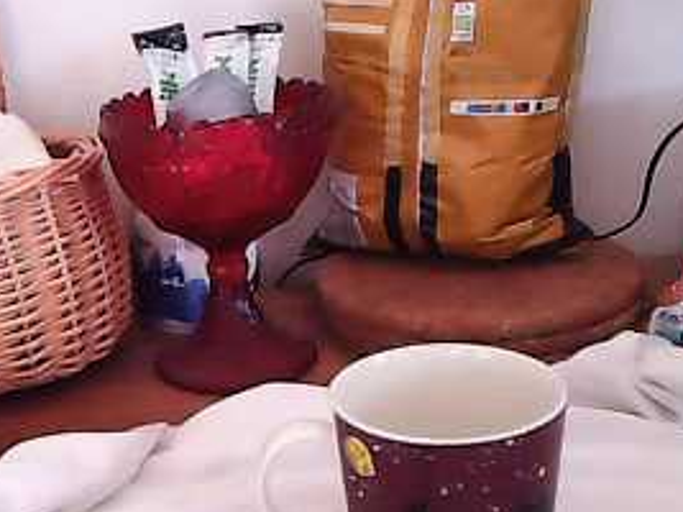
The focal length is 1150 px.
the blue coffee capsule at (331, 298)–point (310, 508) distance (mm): Not in view.
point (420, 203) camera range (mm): 683
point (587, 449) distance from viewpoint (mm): 528
